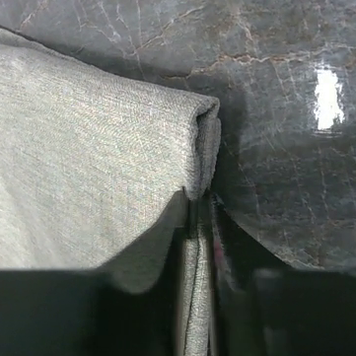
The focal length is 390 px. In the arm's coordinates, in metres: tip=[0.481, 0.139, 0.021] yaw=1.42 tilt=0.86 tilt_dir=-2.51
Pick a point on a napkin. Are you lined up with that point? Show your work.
Napkin: at (66, 157)
Spot straight below the gripper: (196, 200)
Gap right in the picture: about -0.087 m
Gap up in the picture: about -0.001 m
Picture right, in the arm's axes = (cos(yaw), sin(yaw)) = (cos(1.42), sin(1.42)) = (0.150, 0.989)
Picture up, in the arm's axes = (-sin(yaw), cos(yaw)) = (-0.989, 0.150)
Move = gap right * picture right + gap up * picture up = -0.087 * (0.150, 0.989) + (-0.001) * (-0.989, 0.150) = (-0.012, -0.086) m
Target = tip + move = (0.481, 0.139) + (-0.012, -0.086) = (0.469, 0.053) m
Distance to move = sqrt((-0.012)^2 + (-0.086)^2) = 0.087 m
Lined up (within 0.02 m)? 0.087 >= 0.02, so no
